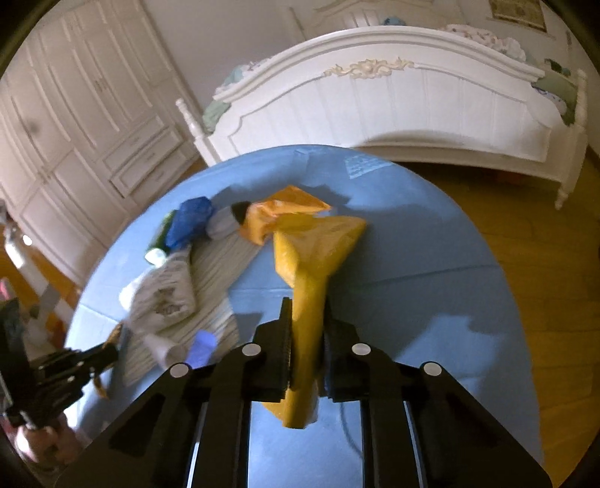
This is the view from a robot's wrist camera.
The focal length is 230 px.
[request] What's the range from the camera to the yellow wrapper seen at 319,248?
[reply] Roughly 5.0in.
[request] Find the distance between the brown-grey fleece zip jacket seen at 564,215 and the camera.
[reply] I can't spot any brown-grey fleece zip jacket.
